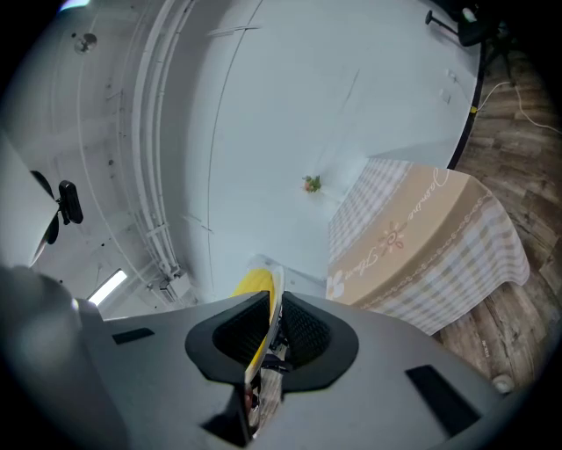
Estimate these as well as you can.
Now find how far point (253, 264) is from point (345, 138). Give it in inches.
About 59.0in, straight-line.
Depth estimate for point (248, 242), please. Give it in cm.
153.3cm, roughly.
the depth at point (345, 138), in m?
About 0.732m.
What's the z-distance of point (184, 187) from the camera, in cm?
Around 150.8cm.
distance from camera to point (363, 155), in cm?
74.4cm from the camera.
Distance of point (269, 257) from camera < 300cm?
yes
